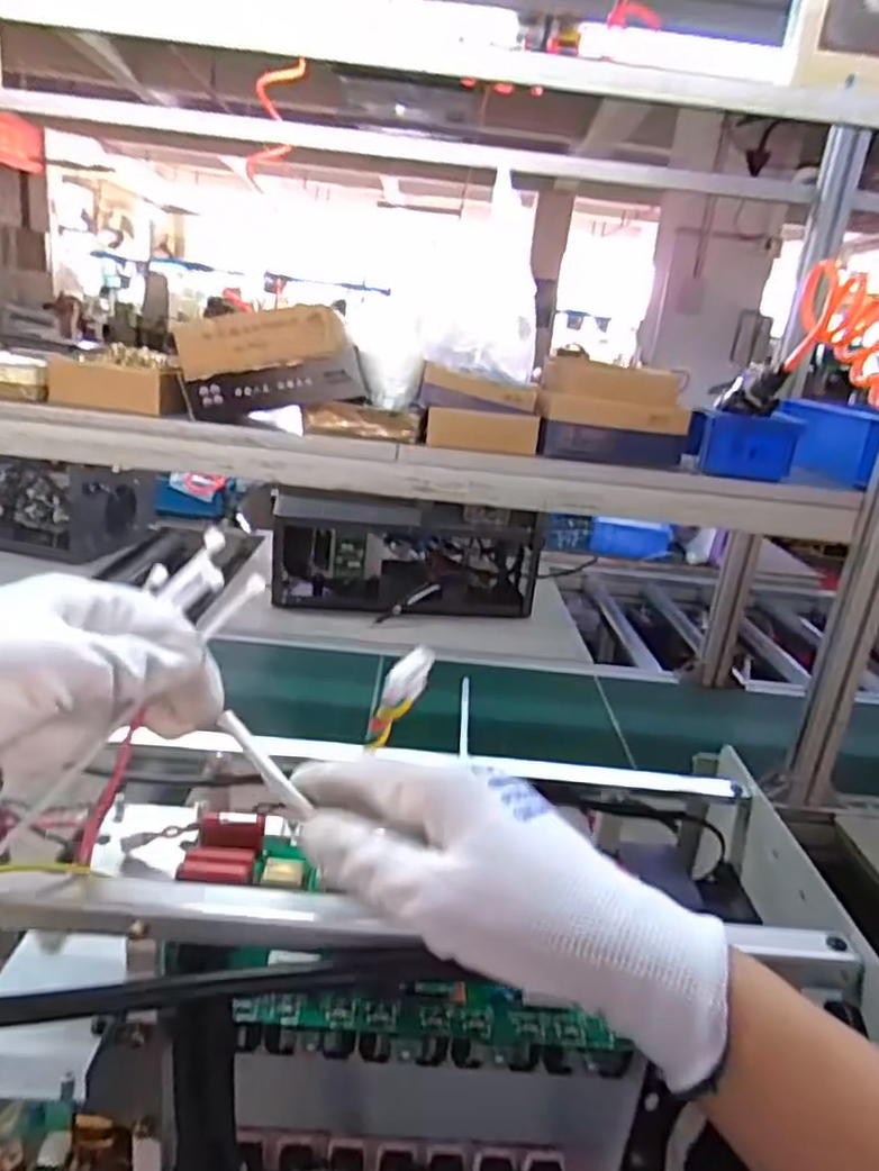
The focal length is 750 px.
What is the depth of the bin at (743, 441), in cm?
87.2
